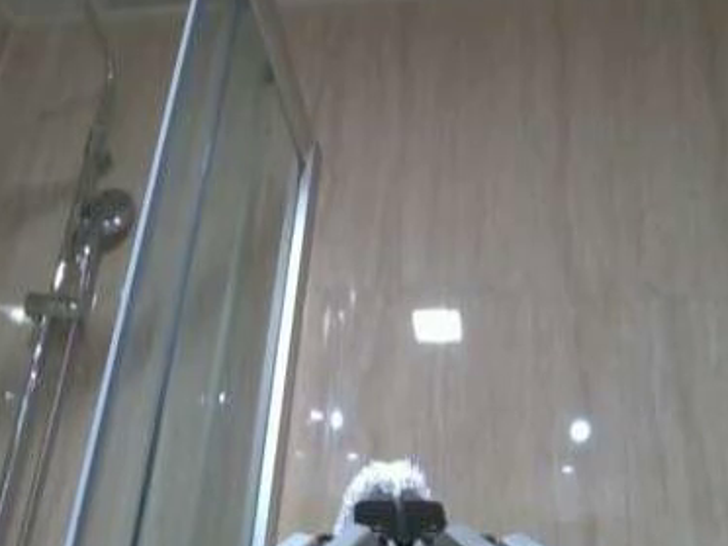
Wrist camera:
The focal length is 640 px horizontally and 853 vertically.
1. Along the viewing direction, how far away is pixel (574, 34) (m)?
1.39 meters
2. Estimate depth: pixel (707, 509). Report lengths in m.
1.01 meters
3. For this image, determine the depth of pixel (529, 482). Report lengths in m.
1.07 meters
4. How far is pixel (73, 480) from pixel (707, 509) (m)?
1.13 meters
